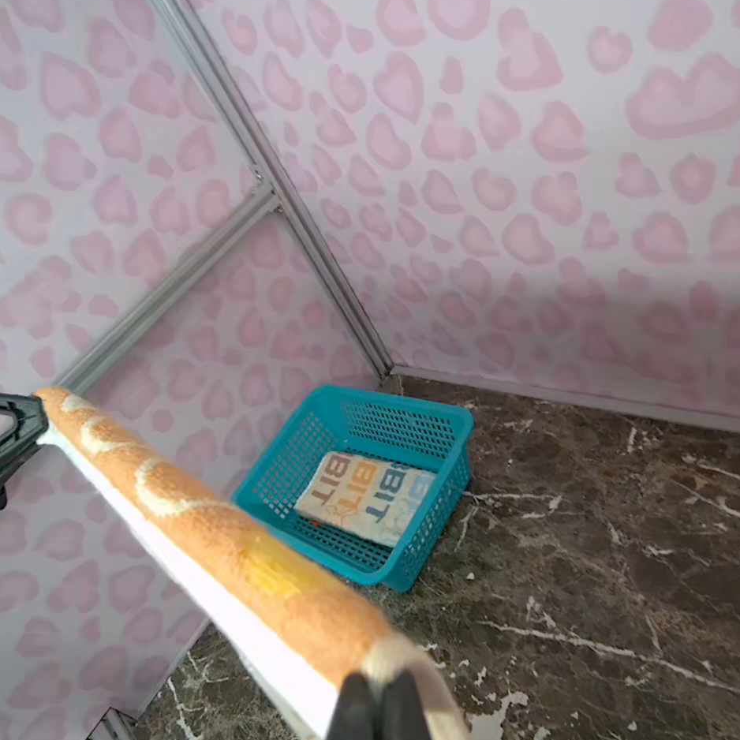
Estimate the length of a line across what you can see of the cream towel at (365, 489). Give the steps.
True size ~ 12.0 cm
Edges: (350, 533), (376, 460)
Size in the image = sqrt((376 - 350)**2 + (533 - 460)**2) = 77 px
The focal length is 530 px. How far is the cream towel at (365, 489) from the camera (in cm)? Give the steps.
Distance = focal length * true size / size in the image = 530 * 12.0 / 77 = 82.6 cm
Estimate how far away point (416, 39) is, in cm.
58.5
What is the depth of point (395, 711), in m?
0.081
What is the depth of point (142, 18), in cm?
72.2
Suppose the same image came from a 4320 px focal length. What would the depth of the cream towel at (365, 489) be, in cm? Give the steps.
Distance = focal length * true size / size in the image = 4320 * 12.0 / 77 = 673.2 cm
